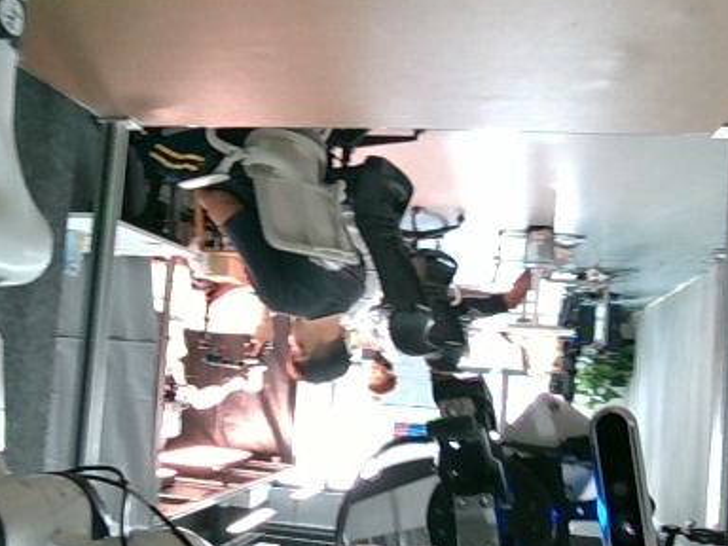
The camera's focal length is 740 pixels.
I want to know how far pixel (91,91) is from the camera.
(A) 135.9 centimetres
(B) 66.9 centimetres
(A)
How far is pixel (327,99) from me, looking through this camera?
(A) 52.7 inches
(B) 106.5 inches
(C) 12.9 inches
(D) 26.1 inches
(A)
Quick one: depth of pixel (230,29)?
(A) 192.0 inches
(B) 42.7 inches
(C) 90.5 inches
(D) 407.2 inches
(B)
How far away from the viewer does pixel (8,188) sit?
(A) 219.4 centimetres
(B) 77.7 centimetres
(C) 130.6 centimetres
(B)
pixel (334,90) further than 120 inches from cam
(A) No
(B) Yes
(A)
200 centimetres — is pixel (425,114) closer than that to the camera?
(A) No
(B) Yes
(B)
